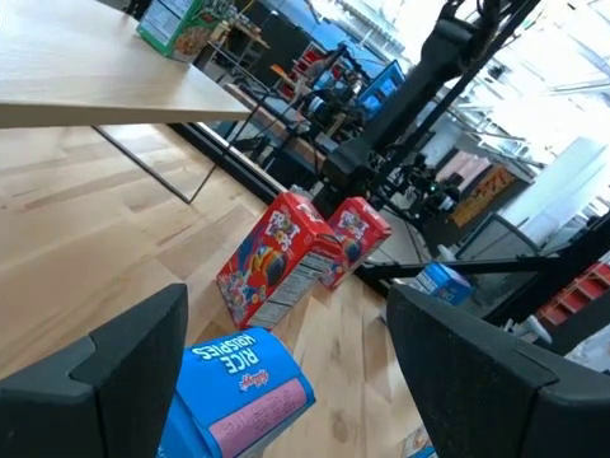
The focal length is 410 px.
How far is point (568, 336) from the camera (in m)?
3.36
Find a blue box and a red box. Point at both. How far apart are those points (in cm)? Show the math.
Blue box: pixel (440, 281), depth: about 59.9 cm
Red box: pixel (282, 258), depth: about 37.6 cm
Gap in the image plane: about 25.0 cm
Depth gap = 59.9 - 37.6 = 22.3 cm
Straight-line distance = sqrt(gap in the image plane^2 + depth gap^2) = sqrt(25.0^2 + 22.3^2) = 33.5 cm
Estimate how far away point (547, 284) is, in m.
0.68
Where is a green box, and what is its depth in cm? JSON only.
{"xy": [181, 20], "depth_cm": 40.7}
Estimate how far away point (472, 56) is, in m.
0.62
